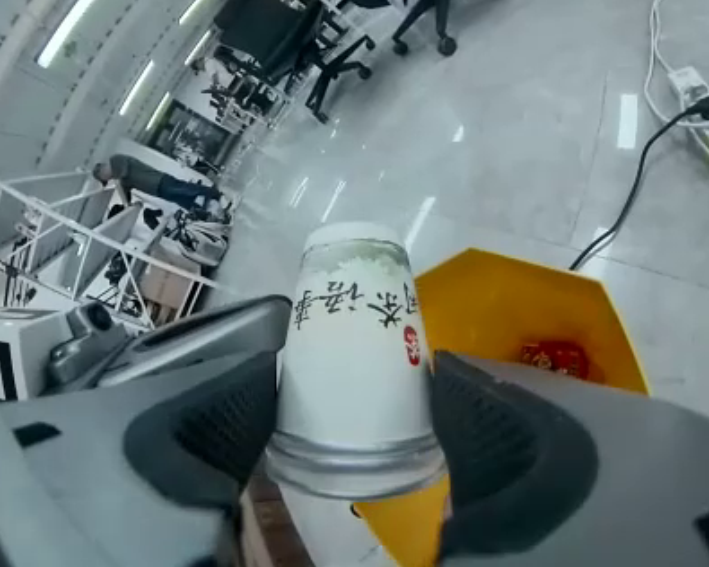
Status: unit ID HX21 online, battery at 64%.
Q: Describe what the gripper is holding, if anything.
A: The gripper is holding a white cup-shaped object with dark Chinese characters on it.
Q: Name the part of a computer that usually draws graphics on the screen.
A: The GPU, or graphics card
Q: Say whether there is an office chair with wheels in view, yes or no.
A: Yes, near the top.
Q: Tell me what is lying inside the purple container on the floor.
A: The container is yellow, not purple, and there is a red item inside it.
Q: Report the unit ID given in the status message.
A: HX21
Q: From this vantage point, how far off is the cup seen at (x=354, y=323)? Measure in cm. Round it. Reply in plain English.
A: Somewhere near 10 centimeters.
Q: For this image, determine the depth of the spot at (x=313, y=228). Measure in cm. Round it. Reply in plain English.
A: 110 centimeters or so.
